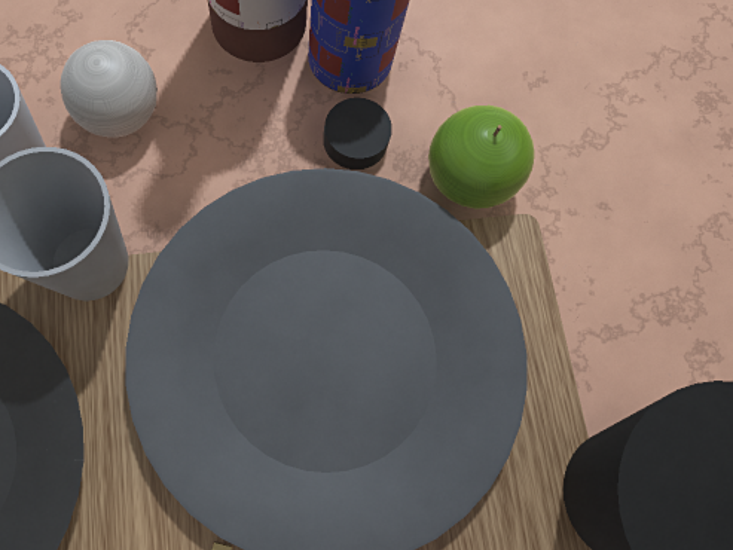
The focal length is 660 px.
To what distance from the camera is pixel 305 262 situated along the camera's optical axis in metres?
0.465

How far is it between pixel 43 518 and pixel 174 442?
0.297 feet

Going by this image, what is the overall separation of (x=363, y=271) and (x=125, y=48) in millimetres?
225

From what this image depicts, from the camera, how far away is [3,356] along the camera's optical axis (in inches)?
16.23

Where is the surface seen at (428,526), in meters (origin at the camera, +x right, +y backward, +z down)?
(0.037, -0.411, 0.155)

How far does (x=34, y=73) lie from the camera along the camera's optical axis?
1.591 ft

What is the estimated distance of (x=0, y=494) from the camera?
1.299 ft

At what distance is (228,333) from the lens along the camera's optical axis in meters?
0.443

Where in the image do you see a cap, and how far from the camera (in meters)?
(357,133), 0.481 meters

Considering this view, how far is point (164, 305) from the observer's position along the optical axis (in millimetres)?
431

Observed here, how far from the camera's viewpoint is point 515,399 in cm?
44.0

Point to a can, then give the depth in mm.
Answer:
(360, 0), 407 mm

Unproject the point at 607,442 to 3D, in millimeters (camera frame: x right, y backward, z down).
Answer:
(133, -385, 93)

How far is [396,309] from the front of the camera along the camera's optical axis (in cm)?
46.3

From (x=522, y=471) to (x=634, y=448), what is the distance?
0.113m
